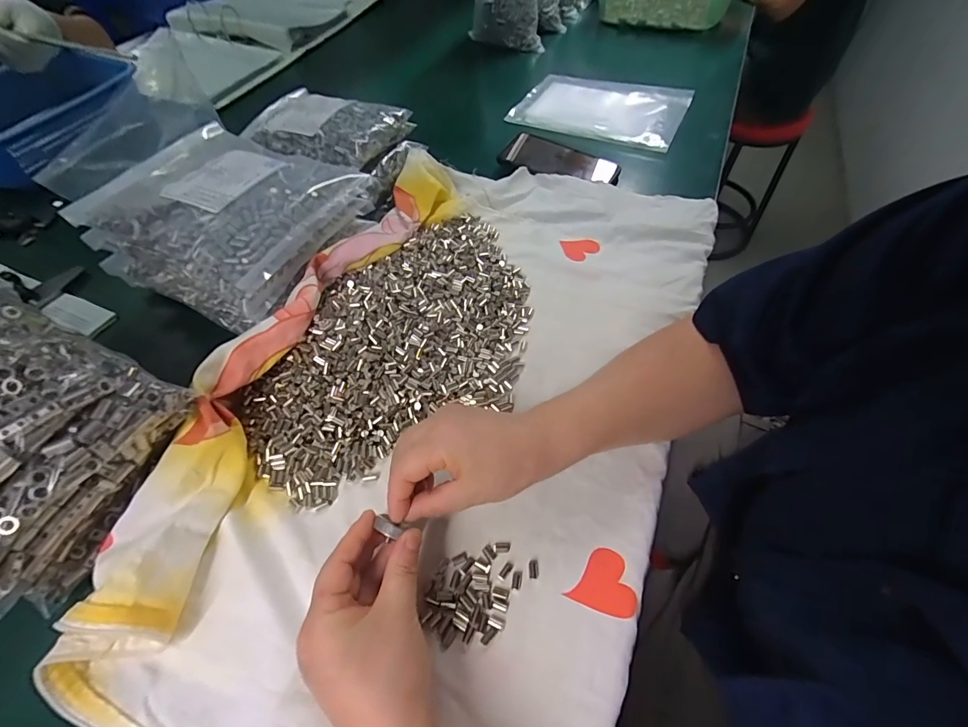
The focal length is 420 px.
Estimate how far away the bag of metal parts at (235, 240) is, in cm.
43.9
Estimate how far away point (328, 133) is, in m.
0.50
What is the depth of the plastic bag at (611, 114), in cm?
69.1
